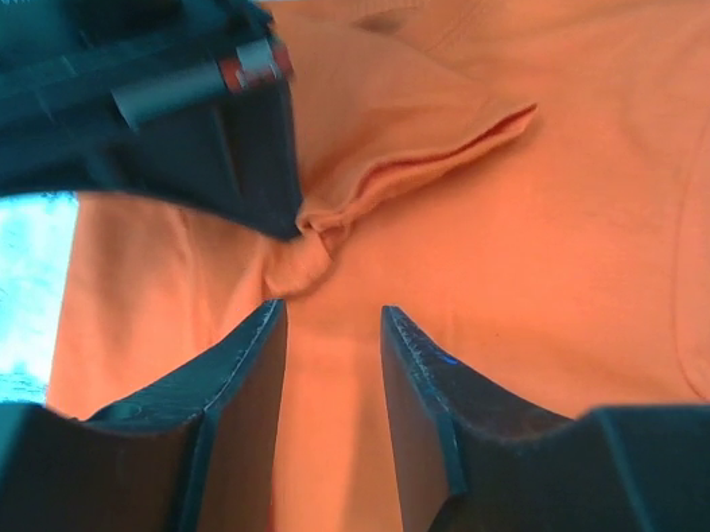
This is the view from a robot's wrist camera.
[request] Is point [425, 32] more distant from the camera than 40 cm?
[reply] No
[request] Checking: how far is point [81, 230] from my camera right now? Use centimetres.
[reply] Around 27.3 cm
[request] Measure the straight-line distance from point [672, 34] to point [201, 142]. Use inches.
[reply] Around 7.1 in
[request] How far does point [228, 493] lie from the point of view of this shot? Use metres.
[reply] Around 0.068 m
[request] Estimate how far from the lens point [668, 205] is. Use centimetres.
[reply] Around 19.0 cm
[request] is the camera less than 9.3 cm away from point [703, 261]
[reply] No
